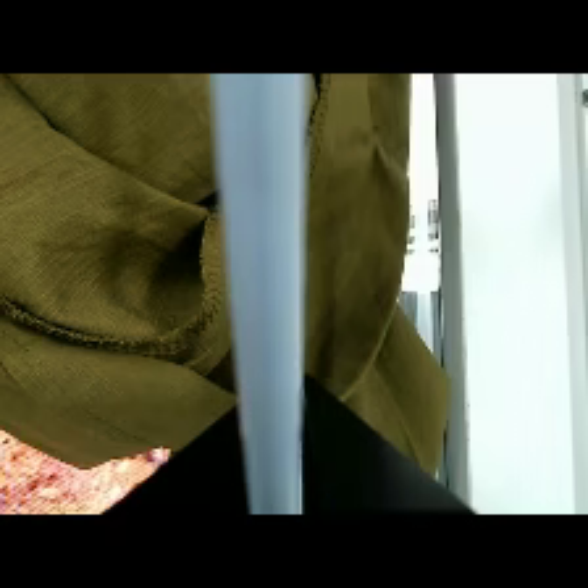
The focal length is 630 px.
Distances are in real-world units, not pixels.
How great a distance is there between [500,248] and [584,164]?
69 millimetres

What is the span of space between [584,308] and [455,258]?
0.080 meters

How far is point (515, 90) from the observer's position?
12.38 inches

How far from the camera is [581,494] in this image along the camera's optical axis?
0.317 meters

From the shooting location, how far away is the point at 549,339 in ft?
1.035

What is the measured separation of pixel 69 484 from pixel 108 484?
0.014 meters

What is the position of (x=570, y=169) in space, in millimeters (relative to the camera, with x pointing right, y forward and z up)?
(152, 323, 69)

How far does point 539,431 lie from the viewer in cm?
31.1

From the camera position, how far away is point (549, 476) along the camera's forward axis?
0.312 meters

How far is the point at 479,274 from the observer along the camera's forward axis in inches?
11.96

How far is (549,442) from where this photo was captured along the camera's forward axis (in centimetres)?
31.3

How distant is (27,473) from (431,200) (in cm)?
20.9

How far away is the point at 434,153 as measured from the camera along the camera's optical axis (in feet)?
0.977

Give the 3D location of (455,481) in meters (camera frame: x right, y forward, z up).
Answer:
(0.085, 0.295, -0.083)

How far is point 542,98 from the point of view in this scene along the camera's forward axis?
1.048 ft

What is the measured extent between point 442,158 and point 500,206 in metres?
0.039

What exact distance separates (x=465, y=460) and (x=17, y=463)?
0.197 meters

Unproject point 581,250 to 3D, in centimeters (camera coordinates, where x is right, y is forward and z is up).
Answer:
(15.7, 32.3, 2.7)
